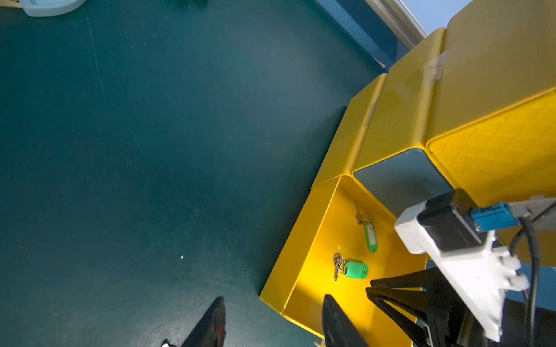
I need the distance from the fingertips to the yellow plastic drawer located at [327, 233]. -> 7.6 inches
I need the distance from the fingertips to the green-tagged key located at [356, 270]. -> 8.6 inches
